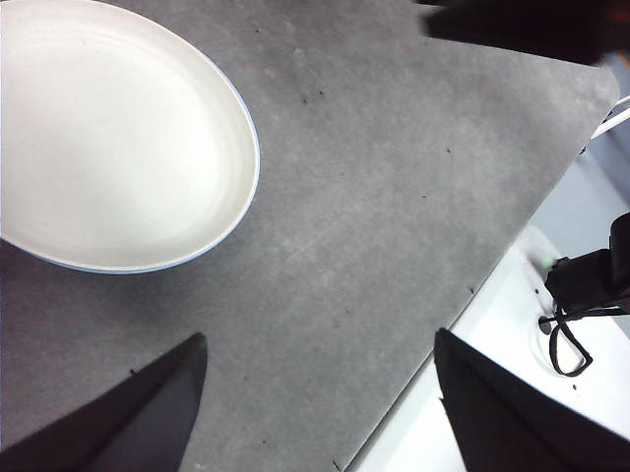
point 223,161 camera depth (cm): 33.9
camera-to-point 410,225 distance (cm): 44.0
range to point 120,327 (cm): 28.7
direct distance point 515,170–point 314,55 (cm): 28.7
